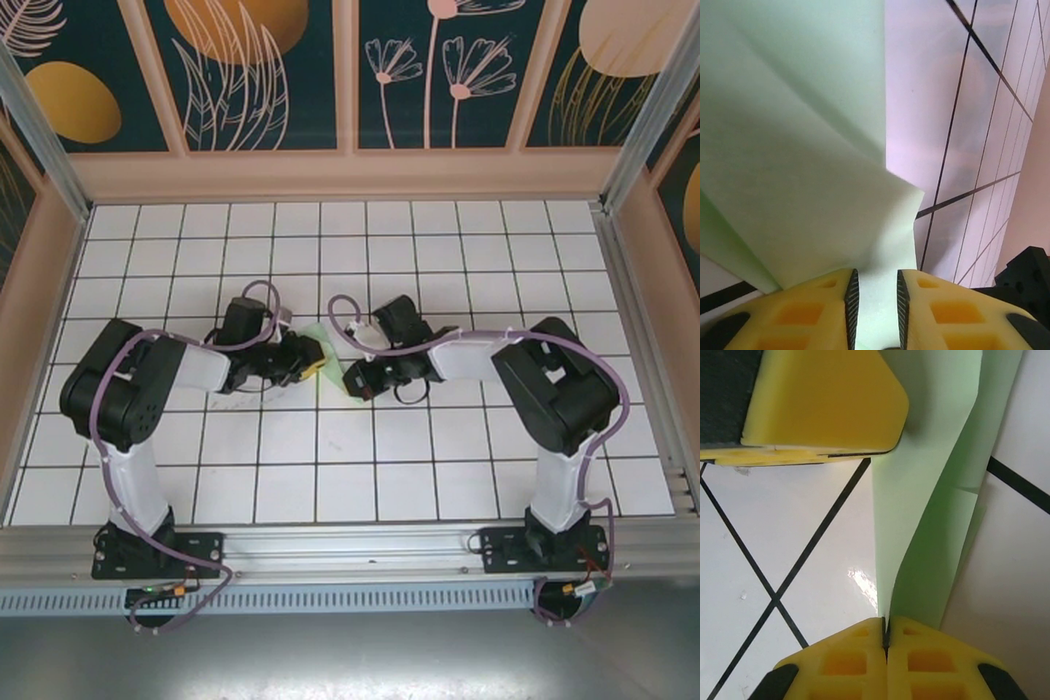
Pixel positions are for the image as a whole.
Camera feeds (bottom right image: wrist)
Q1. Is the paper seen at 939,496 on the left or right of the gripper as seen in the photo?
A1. right

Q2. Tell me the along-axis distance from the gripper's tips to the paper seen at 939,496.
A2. 0.7 in

